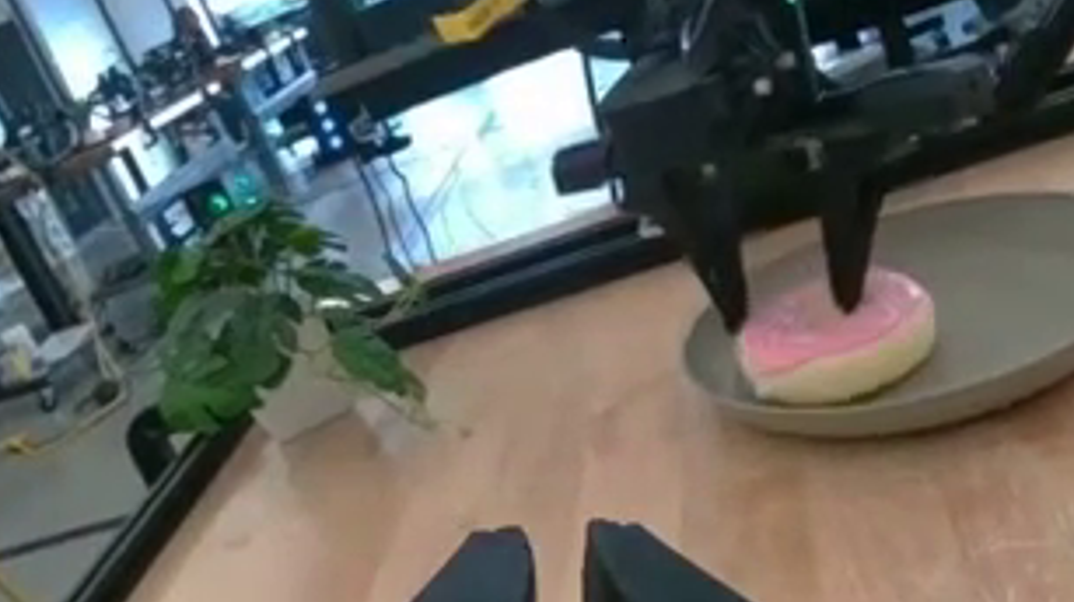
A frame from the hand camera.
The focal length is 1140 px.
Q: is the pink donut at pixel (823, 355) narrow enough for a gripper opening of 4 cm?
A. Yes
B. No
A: B
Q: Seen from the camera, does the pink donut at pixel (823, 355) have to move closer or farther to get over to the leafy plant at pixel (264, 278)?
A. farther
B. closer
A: A
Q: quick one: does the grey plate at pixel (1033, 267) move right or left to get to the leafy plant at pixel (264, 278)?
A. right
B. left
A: B
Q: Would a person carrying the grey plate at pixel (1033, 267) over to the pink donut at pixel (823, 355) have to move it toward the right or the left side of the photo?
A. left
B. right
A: A
